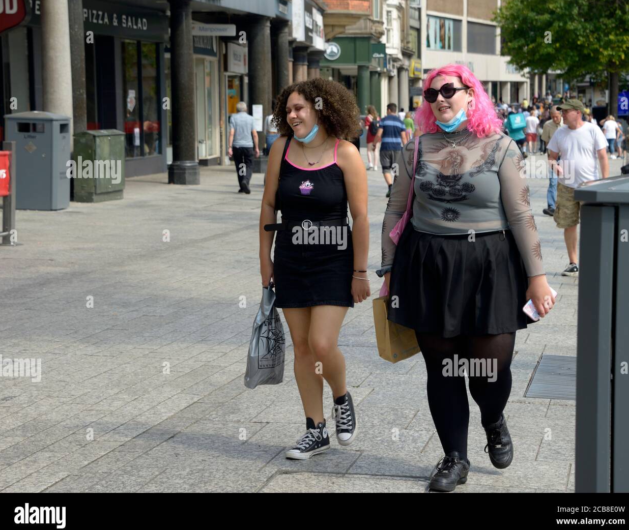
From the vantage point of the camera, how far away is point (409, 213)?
169 inches

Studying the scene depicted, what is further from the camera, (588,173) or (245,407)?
(588,173)

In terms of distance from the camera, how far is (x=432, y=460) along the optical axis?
4658 millimetres

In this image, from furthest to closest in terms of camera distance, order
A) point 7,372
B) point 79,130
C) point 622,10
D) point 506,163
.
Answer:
point 622,10
point 79,130
point 7,372
point 506,163

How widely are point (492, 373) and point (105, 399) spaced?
2.51 m

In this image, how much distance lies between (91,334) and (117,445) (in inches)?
105

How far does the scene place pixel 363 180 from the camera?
4.67m

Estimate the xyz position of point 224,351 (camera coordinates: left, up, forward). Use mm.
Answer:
(609, -585, 7049)

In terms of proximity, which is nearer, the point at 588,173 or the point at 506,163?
the point at 506,163

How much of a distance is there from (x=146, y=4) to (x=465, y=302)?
20.1 meters

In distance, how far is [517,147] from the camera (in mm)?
4146

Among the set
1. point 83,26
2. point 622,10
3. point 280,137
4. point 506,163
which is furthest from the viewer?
point 622,10

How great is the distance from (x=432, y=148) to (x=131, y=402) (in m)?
2.50

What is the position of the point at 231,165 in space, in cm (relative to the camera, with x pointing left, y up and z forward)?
(231, 277, 2890)

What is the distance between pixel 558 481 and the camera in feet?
14.2

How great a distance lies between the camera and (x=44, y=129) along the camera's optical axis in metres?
15.2

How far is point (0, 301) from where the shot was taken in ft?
28.5

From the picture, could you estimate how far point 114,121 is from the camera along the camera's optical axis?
22.6 meters

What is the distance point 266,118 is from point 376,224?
11.1m

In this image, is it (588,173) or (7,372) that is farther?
(588,173)

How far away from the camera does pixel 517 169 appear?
408 centimetres

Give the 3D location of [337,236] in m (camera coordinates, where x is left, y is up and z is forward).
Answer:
(-0.10, 0.13, 4.62)

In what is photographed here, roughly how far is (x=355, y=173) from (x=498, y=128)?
76 cm
